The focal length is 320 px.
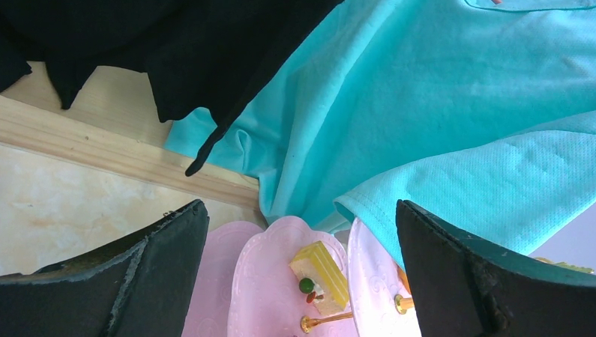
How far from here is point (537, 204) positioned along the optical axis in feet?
0.613

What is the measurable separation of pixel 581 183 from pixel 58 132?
0.392 m

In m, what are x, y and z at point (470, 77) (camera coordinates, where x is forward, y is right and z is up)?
(0.256, 0.138, 0.073)

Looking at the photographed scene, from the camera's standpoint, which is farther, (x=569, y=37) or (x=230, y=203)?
(x=230, y=203)

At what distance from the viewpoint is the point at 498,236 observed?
189mm

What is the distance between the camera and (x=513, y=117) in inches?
8.99

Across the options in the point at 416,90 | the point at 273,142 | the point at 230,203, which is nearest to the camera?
the point at 416,90

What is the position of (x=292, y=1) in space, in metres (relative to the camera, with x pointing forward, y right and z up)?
(0.225, -0.004, 0.118)

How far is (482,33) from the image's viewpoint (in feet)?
0.828

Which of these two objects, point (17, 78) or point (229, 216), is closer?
point (17, 78)

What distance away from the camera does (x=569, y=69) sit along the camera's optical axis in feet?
0.677

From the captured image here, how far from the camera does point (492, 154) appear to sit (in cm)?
20.5

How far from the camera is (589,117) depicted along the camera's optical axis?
18.3 centimetres

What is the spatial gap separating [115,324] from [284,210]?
334 mm

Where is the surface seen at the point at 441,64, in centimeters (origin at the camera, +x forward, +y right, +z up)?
(27.9, 12.5, 9.1)

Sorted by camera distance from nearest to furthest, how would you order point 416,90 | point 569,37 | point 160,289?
point 160,289
point 569,37
point 416,90

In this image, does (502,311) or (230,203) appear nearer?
(502,311)

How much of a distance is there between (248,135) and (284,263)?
0.701 feet

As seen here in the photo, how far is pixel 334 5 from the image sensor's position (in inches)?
7.74

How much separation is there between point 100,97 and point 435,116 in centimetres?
36.6

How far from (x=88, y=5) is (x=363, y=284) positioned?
303 millimetres

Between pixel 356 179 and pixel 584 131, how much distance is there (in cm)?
19.9

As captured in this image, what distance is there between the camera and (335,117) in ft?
1.232
